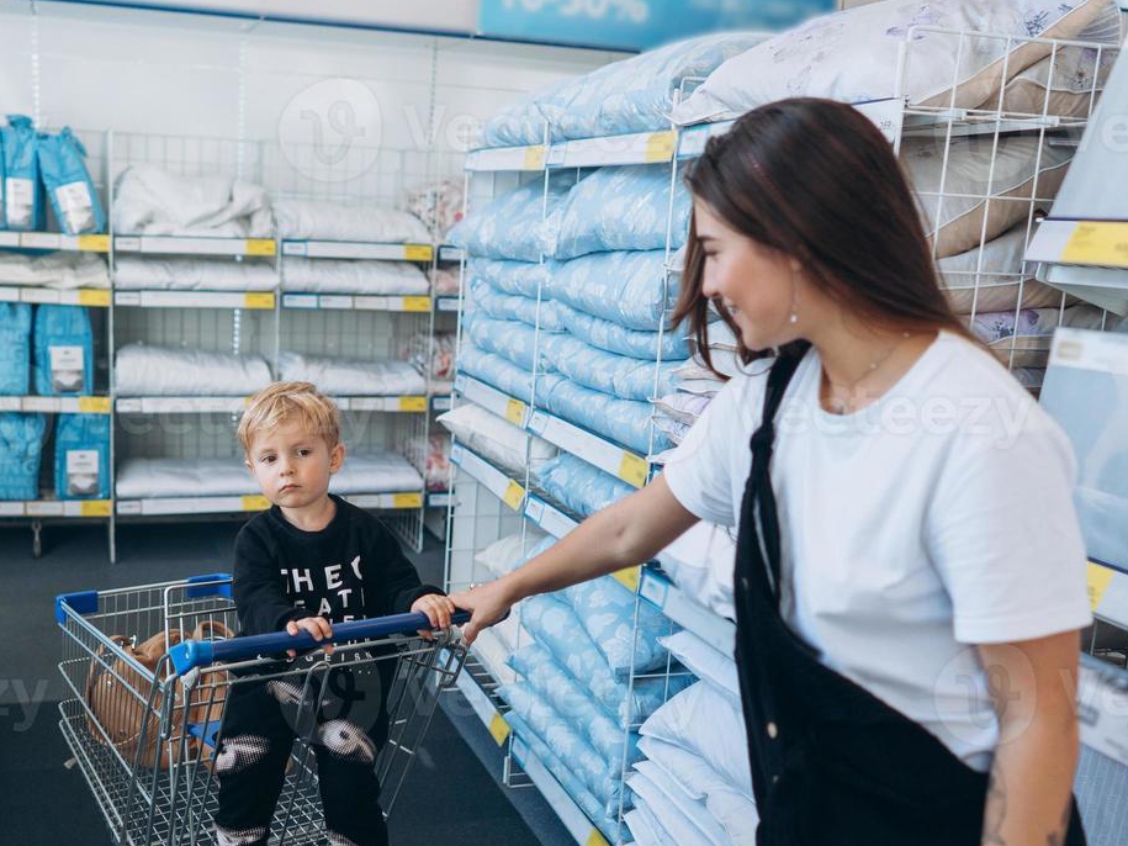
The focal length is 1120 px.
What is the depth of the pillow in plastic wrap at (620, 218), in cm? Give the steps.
Edge pixels: (557, 217), (689, 205)
Actual size ≈ 29.6 cm
Apparent size = √((689 - 557)² + (217 - 205)²) = 133 px
Depth = focal length · actual size / apparent size = 1120 · 29.6 / 133 = 249.3 cm
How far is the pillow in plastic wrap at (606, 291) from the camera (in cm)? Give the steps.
Edge pixels: (551, 288), (678, 288)
Actual size ≈ 28.0 cm
Apparent size = 678 - 551 = 127 px
Depth = focal length · actual size / apparent size = 1120 · 28.0 / 127 = 246.9 cm
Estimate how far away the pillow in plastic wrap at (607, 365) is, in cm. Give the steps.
Edge pixels: (539, 351), (676, 386)
Actual size ≈ 32.0 cm
Apparent size = √((676 - 539)² + (386 - 351)²) = 141 px
Depth = focal length · actual size / apparent size = 1120 · 32.0 / 141 = 254.2 cm
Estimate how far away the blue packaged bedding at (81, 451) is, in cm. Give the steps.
Edge pixels: (81, 413), (81, 499)
Actual size ≈ 38.0 cm
Apparent size = 499 - 413 = 86 px
Depth = focal length · actual size / apparent size = 1120 · 38.0 / 86 = 494.9 cm
